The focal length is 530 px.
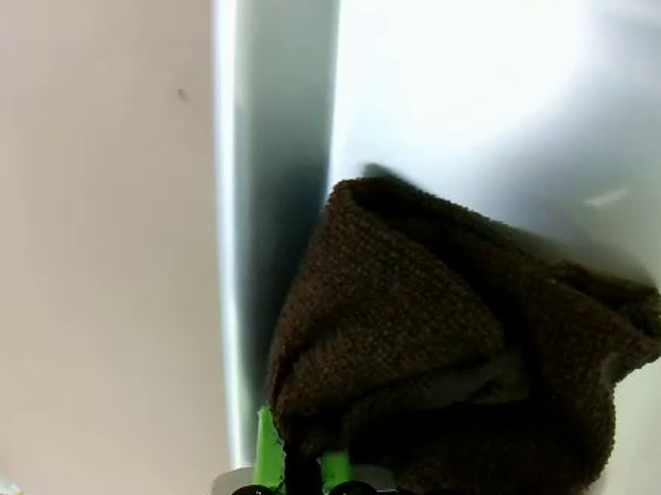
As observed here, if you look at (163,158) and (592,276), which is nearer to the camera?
(592,276)

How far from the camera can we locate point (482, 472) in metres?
0.115

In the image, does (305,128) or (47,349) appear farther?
(47,349)

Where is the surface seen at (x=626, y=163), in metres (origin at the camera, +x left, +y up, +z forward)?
(-0.065, 0.019, 0.105)

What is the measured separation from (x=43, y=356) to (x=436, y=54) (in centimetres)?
23.8

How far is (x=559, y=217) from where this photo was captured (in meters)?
0.117

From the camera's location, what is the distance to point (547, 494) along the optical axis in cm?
11.1

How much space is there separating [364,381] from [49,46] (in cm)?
14.2

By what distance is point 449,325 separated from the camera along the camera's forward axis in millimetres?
108

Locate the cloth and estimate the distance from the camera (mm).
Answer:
(460, 359), 110 mm

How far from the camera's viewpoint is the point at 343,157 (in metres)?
0.129

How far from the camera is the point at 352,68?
118 mm

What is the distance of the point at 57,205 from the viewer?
0.183m

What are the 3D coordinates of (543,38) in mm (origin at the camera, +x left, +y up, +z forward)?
(-45, 44, 100)

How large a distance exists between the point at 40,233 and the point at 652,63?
0.702 ft

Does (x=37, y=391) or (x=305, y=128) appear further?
(x=37, y=391)

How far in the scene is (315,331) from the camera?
117 mm

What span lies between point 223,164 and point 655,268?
0.103m
